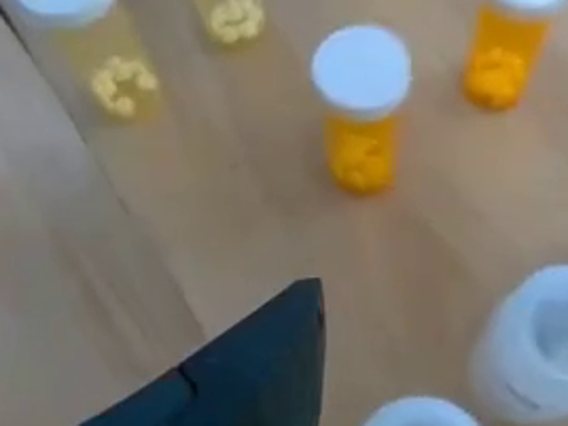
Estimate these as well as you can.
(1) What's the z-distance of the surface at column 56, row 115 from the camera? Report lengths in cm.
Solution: Somewhere near 43.7 cm.
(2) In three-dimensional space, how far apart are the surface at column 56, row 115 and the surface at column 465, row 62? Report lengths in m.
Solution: Around 0.275 m, point to point.
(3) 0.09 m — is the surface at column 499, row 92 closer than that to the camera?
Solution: no
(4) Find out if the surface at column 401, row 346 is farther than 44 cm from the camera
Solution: no
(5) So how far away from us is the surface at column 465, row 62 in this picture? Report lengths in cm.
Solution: It's about 25.1 cm away.
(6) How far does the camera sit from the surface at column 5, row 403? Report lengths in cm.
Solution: Depth: 37.4 cm.
